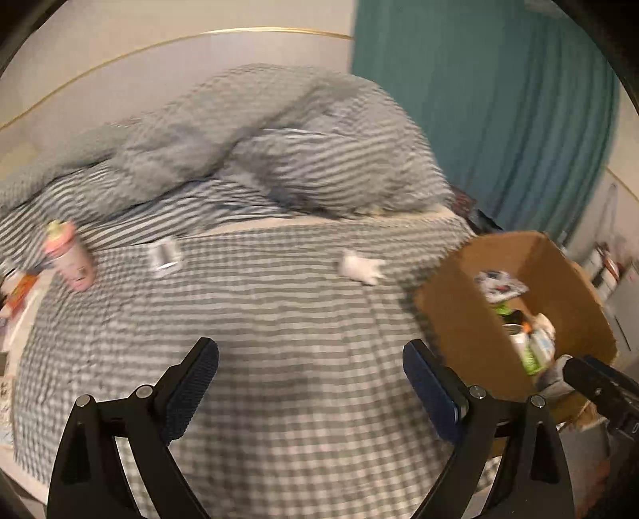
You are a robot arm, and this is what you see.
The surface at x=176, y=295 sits 0.381 m from the camera.
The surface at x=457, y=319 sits 0.276 m from the camera.
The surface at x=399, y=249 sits 0.480 m from the camera.
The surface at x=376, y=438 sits 0.243 m from the camera.
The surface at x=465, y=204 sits 1.674 m from the camera.
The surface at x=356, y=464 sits 0.220 m from the camera.
